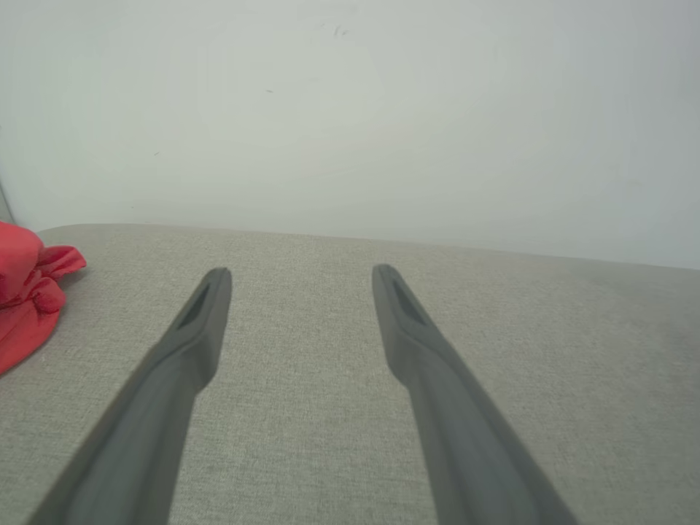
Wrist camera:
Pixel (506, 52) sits 0.559 m from the camera.
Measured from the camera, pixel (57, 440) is 0.200 m away.
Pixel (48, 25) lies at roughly 0.507 m from the camera.
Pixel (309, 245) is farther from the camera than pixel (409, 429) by 0.219 m.
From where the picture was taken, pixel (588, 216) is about 0.699 m away.
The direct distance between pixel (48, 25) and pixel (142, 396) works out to 0.755 m.
